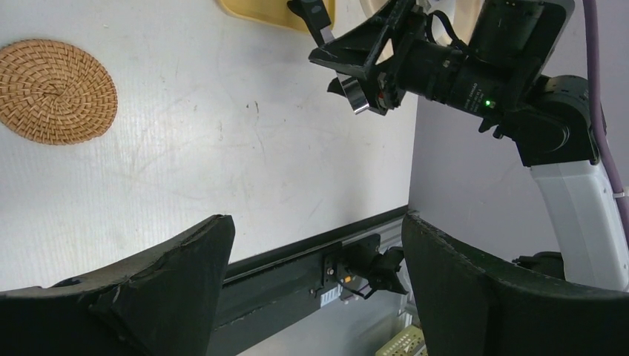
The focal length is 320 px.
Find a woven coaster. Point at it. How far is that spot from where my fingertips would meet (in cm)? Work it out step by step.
Where the fingertips would meet: at (315, 221), depth: about 14.9 cm
Woven coaster: at (58, 89), depth: about 30.4 cm
Ahead = object depth - fingertip depth = 30.4 - 14.9 = 15.5 cm
Right of the fingertips: about -24.8 cm
Down from the fingertips: about -10.7 cm
Straight-line distance = sqrt(ahead^2 + right^2 + down^2) = sqrt(15.5^2 + (-24.8)^2 + (-10.7)^2) = 31.1 cm
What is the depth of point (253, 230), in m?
0.506
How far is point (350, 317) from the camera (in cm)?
75.3
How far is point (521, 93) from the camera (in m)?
0.301
